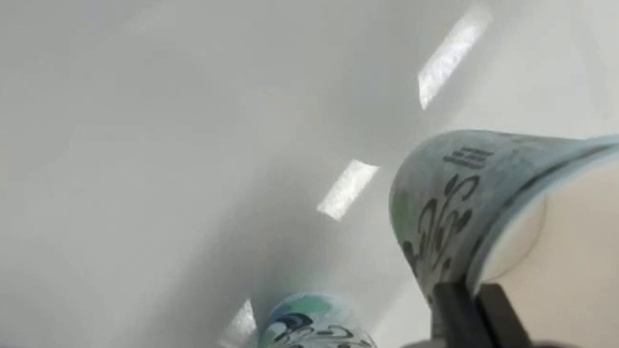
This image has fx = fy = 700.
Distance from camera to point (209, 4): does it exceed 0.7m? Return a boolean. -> false
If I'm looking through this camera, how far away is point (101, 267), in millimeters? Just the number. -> 381
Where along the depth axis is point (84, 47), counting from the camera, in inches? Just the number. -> 14
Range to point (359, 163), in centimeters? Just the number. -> 38
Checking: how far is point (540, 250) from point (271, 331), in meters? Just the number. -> 0.17
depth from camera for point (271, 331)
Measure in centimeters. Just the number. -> 36
